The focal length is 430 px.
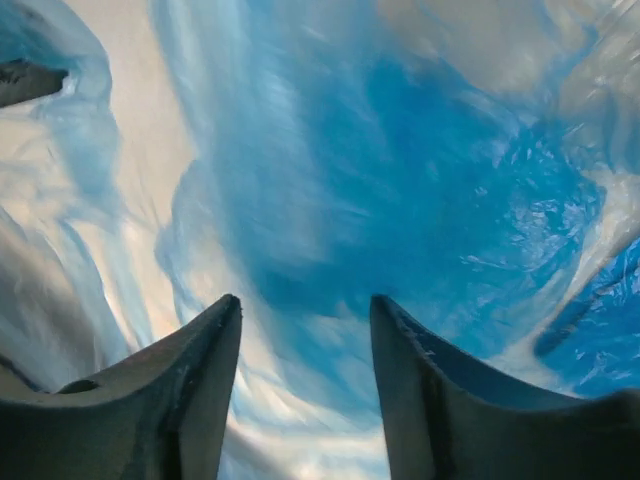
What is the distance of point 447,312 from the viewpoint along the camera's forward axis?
0.211 metres

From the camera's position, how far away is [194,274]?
240mm

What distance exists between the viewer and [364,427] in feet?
0.758

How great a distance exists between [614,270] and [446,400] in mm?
166

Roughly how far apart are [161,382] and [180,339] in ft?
0.079

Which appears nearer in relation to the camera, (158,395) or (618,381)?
(158,395)

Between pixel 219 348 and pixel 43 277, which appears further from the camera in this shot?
pixel 43 277

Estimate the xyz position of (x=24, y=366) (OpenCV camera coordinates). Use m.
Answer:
(-0.184, 0.079, 0.263)

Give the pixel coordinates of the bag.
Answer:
[412,181]

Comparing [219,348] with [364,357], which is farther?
[364,357]

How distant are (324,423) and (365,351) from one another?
49 mm

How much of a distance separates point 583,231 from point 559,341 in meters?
0.053

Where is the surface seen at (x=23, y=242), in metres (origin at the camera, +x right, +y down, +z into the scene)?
(-0.178, 0.002, 0.256)

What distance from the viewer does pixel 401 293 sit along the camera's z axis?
0.213 m

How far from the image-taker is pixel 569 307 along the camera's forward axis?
0.200m

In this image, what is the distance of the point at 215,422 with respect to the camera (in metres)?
0.108

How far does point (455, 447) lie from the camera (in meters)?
0.061

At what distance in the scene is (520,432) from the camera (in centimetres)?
4.5
